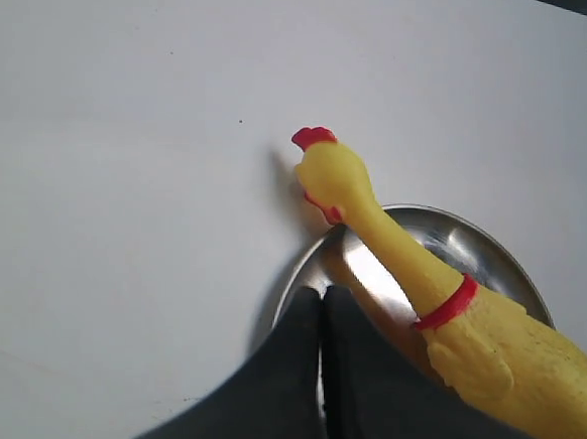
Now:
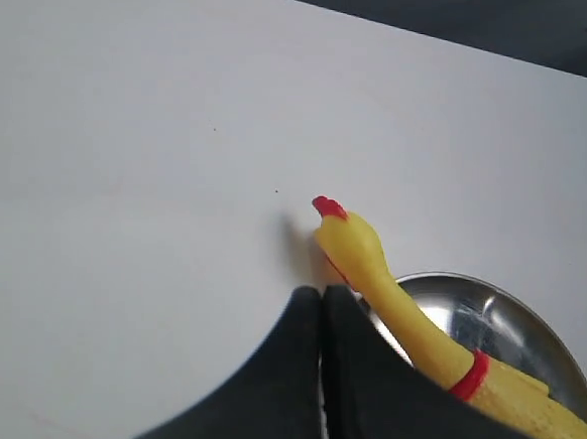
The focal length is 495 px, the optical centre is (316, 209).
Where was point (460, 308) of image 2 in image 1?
[427, 240]
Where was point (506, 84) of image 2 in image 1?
[482, 12]
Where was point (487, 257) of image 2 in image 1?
[456, 191]
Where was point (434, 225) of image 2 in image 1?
[404, 158]
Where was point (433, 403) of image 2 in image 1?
on the gripper
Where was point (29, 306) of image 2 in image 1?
out of view
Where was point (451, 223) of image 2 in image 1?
[421, 156]
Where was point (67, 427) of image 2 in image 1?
[24, 360]
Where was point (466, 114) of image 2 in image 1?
[440, 43]
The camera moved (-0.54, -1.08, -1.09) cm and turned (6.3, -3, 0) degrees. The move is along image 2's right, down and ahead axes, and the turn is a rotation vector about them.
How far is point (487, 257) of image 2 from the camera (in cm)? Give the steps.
Match in image 1: (456, 191)
Lens distortion: small
With the camera's turn undone = (456, 191) rotated by (-6.3, 3, 0) degrees = (485, 246)
Parallax in y = 246 − 257 = -11 px
Pixels from centre = 246 − 209 = 37 px
Depth = (focal length × move down − pixels from centre × move ahead) ÷ parallax = (495 × (-1.08) − 37 × (-1.09)) ÷ (-11) = (-534.6 − (-40.33)) ÷ (-11) = -494.27 ÷ (-11) = 44.9 cm
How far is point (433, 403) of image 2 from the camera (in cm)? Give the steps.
Match in image 1: it moves with the camera, so can't triangulate
Depth by eye ≈ 6.8 cm
